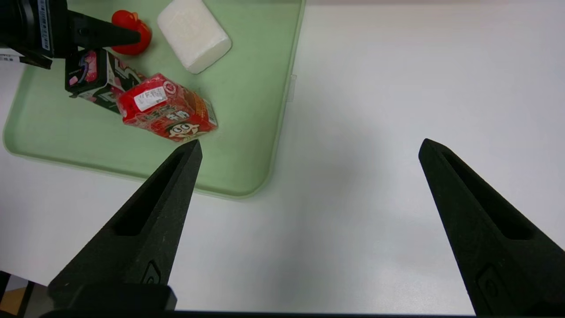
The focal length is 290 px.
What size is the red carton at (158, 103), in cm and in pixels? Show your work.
Actual size ~ 9.4 cm
Edges: (125, 92), (217, 124)
Apparent size = sqrt((217 - 125)**2 + (124 - 92)**2) = 97 px
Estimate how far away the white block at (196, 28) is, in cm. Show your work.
Actual size ~ 5.8 cm
Edges: (171, 47), (213, 17)
Apparent size = sqrt((213 - 171)**2 + (47 - 17)**2) = 52 px
Depth = focal length * actual size / apparent size = 290 * 5.8 / 52 = 32.3 cm
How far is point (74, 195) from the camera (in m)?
0.347
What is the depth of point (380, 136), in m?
0.275
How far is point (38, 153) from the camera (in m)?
0.371
